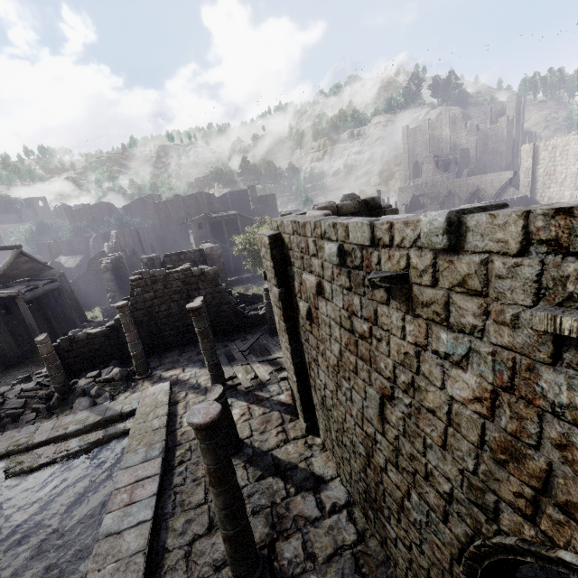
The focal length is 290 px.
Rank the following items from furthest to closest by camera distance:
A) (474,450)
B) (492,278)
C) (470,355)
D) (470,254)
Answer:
(474,450) → (470,355) → (470,254) → (492,278)

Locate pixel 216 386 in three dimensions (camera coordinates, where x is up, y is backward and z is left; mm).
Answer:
(-3017, -8898, 2239)

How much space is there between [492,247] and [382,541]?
672 centimetres

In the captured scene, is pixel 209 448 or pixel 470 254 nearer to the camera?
pixel 470 254

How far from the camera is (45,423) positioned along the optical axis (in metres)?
11.9

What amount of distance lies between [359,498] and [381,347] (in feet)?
15.1

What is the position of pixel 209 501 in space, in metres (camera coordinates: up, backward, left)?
(-5.66, -7.69, 2.10)

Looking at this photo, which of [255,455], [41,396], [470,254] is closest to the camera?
[470,254]

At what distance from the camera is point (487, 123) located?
6269 cm

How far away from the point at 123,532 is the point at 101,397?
7.64 m

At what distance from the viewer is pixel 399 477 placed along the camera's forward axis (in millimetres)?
4789

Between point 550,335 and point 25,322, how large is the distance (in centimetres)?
3108

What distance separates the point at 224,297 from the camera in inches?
701

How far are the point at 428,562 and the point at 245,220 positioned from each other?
146 feet

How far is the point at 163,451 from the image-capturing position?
918 centimetres

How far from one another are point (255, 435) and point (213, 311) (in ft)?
31.2

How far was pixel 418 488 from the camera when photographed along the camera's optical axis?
431 cm

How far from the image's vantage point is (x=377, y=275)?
371 cm

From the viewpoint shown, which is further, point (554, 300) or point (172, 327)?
point (172, 327)

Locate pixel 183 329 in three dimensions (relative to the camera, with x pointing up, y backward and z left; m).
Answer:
(-2.42, -17.41, 6.34)

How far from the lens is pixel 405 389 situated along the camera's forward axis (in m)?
4.09

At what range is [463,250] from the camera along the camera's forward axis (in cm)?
270

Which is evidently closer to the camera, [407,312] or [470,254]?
[470,254]
